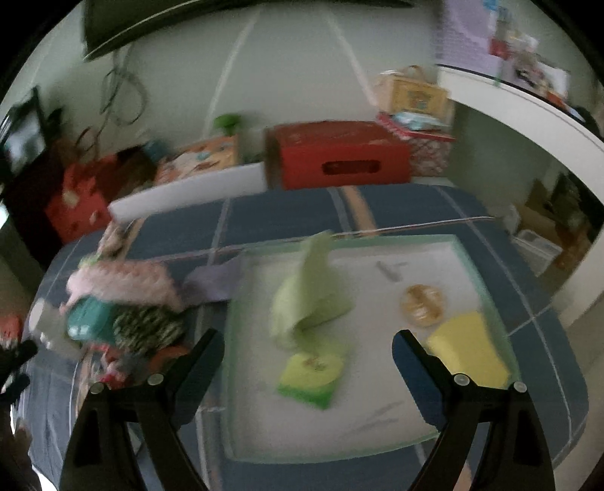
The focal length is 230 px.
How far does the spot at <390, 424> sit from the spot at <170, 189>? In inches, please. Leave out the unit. 22
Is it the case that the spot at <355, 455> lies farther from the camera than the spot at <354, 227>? no
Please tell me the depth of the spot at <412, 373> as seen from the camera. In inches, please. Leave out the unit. 3
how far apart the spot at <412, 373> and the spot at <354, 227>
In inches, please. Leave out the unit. 11
